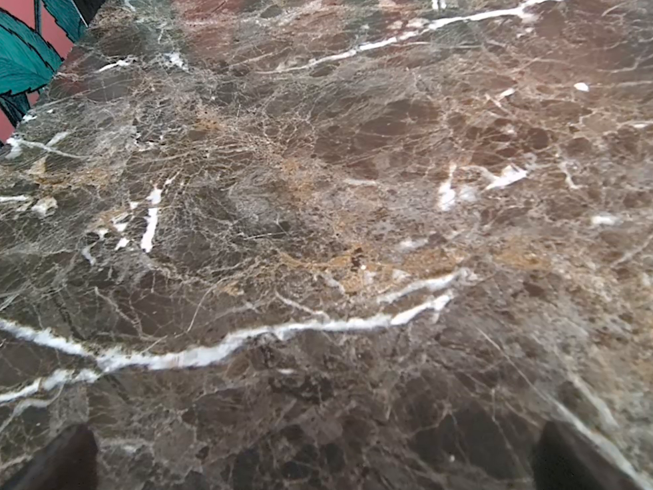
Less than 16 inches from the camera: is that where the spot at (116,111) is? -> yes
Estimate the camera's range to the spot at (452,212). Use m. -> 0.206 meters
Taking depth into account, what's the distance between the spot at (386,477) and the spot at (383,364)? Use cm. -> 3.5 centimeters
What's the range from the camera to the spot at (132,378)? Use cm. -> 18.8 centimeters
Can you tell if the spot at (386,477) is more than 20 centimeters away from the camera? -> no
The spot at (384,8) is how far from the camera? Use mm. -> 300 millimeters
